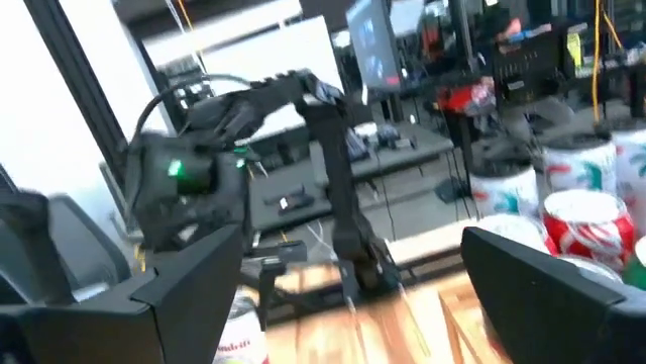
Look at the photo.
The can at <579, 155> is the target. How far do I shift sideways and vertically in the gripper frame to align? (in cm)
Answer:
Right by 22 cm, then down by 3 cm
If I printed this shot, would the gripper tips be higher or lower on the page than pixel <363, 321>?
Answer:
Higher
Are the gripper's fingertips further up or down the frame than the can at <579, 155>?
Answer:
Down
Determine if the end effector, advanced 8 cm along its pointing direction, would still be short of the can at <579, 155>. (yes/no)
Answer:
Yes
